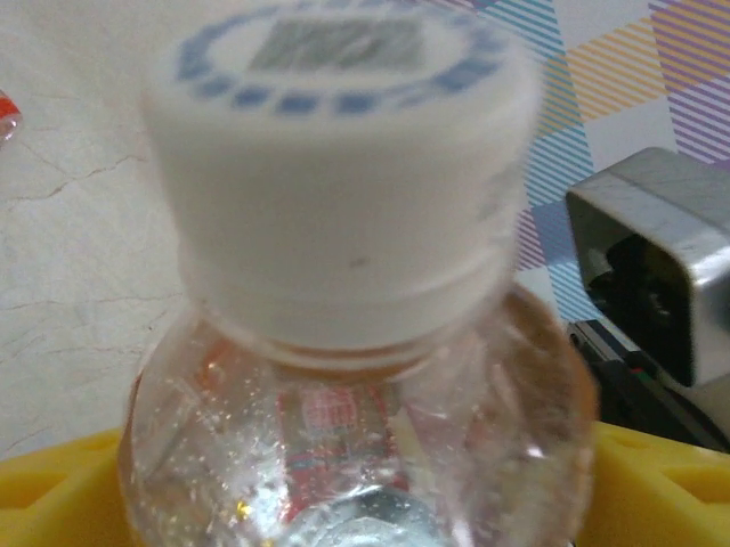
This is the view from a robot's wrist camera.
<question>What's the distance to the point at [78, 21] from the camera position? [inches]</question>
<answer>9.6 inches.</answer>
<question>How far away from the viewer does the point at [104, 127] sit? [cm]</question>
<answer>24.7 centimetres.</answer>
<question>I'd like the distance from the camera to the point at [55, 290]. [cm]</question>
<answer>21.6 centimetres.</answer>
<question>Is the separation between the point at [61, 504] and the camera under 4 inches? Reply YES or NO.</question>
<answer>YES.</answer>
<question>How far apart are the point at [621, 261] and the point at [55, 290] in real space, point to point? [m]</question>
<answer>0.237 metres.</answer>
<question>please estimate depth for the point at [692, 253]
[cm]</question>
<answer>8.3 centimetres.</answer>
